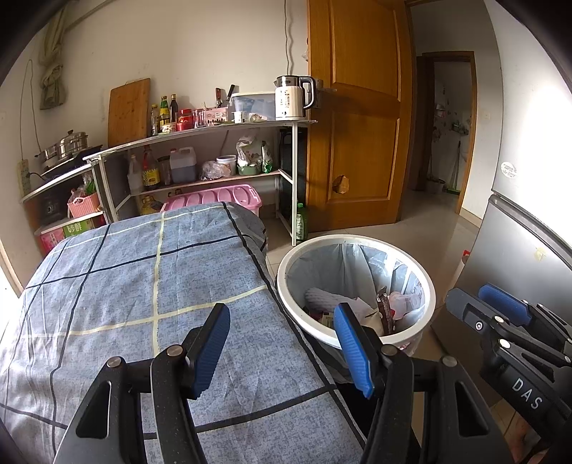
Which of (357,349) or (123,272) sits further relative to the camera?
(123,272)

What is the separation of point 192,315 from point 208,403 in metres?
0.118

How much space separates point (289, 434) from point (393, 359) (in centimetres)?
14.0

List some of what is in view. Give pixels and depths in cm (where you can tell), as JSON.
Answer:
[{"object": "kettle", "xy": [293, 98], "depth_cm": 83.8}, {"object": "white trash bin", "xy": [351, 276], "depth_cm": 41.5}, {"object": "wooden door", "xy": [358, 143], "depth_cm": 118.9}, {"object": "pink crate", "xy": [218, 198]}, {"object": "blue checked cloth", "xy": [143, 286], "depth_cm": 28.7}]

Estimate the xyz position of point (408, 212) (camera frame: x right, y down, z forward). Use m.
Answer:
(1.177, -0.347, 1.806)

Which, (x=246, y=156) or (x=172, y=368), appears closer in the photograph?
(x=172, y=368)

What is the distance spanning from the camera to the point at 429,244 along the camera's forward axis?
1.351 meters

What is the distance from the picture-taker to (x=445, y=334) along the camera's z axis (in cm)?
64.3

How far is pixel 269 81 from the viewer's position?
44.62 inches

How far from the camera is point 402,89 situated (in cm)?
100.8

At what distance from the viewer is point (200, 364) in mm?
70

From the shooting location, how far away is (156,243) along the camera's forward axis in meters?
0.391

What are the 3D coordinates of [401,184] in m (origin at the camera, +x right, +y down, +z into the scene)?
(0.874, -0.484, 1.407)

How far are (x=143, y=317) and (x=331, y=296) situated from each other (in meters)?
0.299

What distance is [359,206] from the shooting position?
142.9 centimetres

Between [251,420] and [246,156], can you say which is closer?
[251,420]

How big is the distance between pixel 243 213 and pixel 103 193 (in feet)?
2.830

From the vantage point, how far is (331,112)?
1.051 metres
